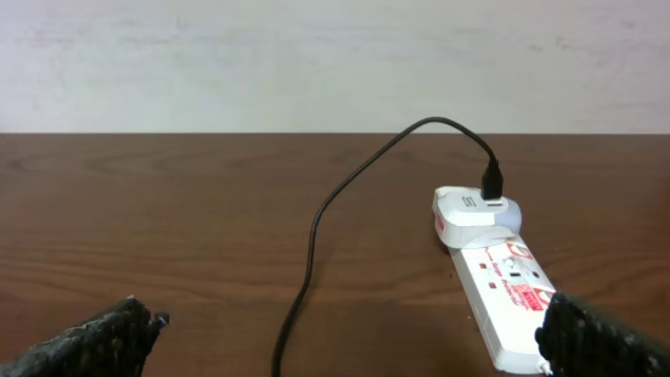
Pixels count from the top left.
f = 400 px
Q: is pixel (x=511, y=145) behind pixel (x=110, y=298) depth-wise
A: Yes.
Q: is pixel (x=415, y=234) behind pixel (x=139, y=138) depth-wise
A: No.
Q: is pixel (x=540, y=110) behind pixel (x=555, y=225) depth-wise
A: Yes.
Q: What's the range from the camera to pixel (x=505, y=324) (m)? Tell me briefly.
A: Close to 0.272 m.
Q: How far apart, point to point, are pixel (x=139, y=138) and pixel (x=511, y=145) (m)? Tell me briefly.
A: About 0.575 m apart.
